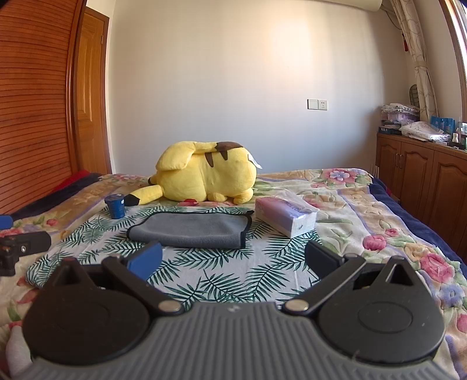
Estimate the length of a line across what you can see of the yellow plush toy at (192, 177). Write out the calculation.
Real size ~ 21.7 cm
Edge pixels: (192, 141), (192, 198)
Size in the image = 198 - 141 = 57 px
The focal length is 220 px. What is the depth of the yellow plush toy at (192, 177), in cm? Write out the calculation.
Distance from the camera = focal length * real size / size in the image = 220 * 21.7 / 57 = 83.8 cm
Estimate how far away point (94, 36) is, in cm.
131.2
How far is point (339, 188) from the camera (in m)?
0.869
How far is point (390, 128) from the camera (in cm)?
135.2
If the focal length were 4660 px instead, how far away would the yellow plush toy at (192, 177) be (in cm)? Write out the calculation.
Distance from the camera = focal length * real size / size in the image = 4660 * 21.7 / 57 = 1774.1 cm
